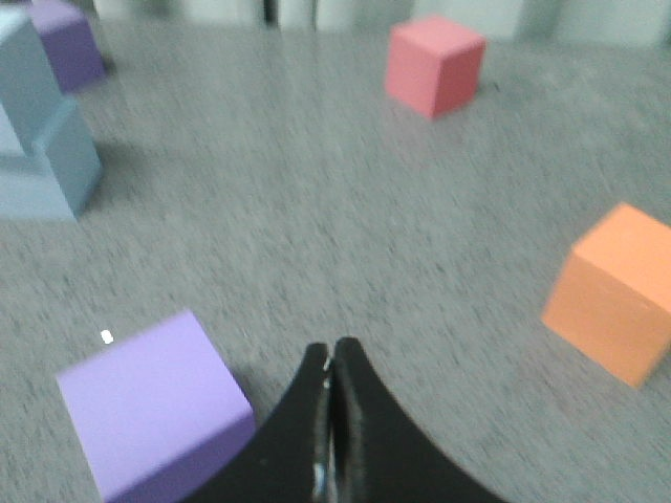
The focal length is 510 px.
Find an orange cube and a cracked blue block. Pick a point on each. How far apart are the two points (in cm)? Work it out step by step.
Orange cube: pixel (609, 304), depth: about 27.6 cm
Cracked blue block: pixel (47, 183), depth: about 35.0 cm
Difference in the image plane: about 34.6 cm
Depth difference = 35.0 - 27.6 = 7.4 cm
Straight-line distance = sqrt(difference in the image plane^2 + depth difference^2) = sqrt(34.6^2 + 7.4^2) = 35.4 cm
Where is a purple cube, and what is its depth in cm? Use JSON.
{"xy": [161, 414], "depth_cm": 20.8}
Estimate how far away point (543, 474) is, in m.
0.254
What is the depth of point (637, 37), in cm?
61.1
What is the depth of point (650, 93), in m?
0.532
